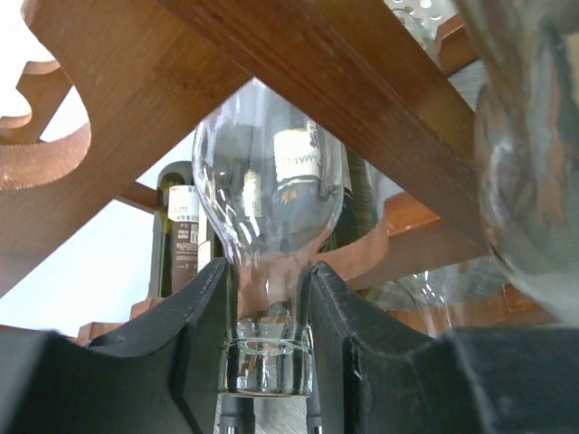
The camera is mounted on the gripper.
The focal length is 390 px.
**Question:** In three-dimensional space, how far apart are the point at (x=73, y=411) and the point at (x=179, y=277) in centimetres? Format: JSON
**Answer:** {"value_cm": 38.3}

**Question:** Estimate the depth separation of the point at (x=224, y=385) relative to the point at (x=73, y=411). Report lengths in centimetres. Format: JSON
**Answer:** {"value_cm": 8.1}

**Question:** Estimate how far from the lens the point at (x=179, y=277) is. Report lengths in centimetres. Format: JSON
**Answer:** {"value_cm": 40.9}

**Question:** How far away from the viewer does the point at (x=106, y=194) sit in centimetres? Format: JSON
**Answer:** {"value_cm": 11.2}

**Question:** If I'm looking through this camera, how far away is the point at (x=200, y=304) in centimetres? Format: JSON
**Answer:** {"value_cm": 9.8}

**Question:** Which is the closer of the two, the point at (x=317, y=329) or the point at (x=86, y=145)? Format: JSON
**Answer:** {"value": "point at (x=86, y=145)"}

